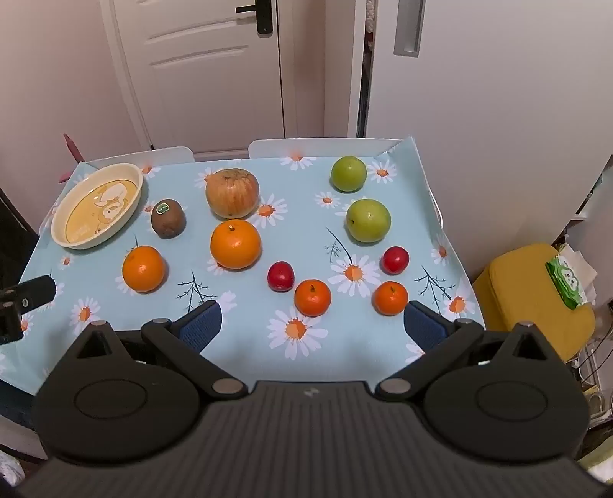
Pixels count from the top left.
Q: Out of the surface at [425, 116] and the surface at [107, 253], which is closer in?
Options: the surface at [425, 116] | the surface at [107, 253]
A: the surface at [107, 253]
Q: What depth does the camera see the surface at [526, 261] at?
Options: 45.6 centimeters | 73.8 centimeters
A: 73.8 centimeters
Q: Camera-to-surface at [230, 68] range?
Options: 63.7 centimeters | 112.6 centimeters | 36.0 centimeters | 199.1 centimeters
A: 112.6 centimeters
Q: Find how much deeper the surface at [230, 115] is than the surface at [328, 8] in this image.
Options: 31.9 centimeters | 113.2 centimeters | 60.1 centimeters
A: 60.1 centimeters
